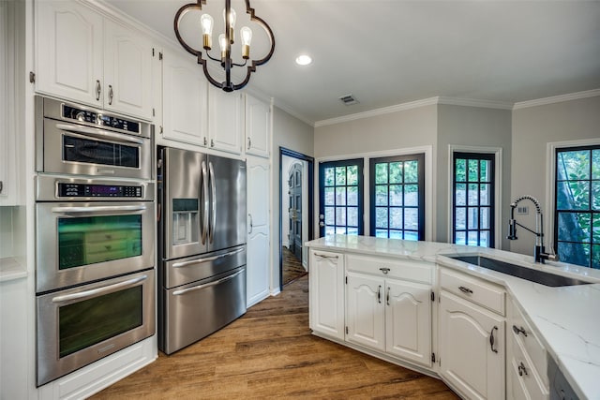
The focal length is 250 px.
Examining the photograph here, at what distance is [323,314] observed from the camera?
2.31 m

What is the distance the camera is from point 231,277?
2623 mm

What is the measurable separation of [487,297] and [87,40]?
3.01 meters

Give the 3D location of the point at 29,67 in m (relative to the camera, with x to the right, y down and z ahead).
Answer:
(-1.57, -0.77, 1.44)

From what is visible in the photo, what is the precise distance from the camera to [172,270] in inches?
83.3

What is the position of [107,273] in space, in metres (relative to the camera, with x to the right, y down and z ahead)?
(-1.35, 0.51, 1.75)

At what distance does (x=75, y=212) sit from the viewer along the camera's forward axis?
1.58 m

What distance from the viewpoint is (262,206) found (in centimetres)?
321

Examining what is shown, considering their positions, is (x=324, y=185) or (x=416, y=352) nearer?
(x=416, y=352)

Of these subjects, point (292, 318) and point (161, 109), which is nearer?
point (161, 109)

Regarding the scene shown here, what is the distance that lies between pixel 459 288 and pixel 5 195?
9.38 ft

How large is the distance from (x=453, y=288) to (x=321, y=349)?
1243 millimetres

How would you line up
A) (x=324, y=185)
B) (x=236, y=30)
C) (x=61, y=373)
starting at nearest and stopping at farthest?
1. (x=61, y=373)
2. (x=236, y=30)
3. (x=324, y=185)

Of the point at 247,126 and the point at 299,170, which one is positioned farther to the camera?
the point at 299,170

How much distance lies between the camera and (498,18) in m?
1.86

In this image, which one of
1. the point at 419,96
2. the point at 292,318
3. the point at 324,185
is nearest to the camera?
the point at 292,318

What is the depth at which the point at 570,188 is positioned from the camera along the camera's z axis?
10.5 ft

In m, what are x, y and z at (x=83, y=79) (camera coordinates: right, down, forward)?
(-1.43, -0.80, 1.65)

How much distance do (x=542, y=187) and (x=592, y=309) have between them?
10.3 ft

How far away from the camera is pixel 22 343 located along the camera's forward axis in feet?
4.68

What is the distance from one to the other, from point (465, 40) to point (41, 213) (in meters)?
3.34

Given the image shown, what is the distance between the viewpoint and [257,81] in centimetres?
284

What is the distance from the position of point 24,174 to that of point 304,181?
345 centimetres
